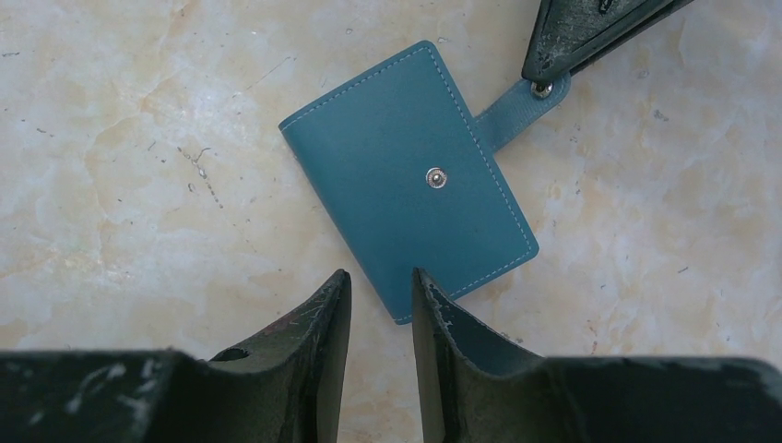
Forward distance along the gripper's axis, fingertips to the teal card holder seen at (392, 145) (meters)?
about 0.051 m
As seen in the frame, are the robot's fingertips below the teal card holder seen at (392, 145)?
yes
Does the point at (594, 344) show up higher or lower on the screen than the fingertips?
lower
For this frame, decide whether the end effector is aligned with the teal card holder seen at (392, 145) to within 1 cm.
no
